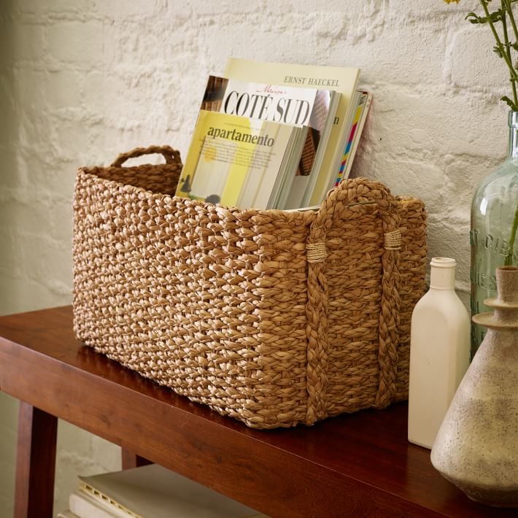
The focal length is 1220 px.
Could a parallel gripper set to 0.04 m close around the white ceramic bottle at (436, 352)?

No

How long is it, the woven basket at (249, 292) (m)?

0.47 m

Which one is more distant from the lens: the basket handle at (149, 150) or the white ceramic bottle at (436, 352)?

The basket handle

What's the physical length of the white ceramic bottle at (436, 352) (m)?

0.25 m

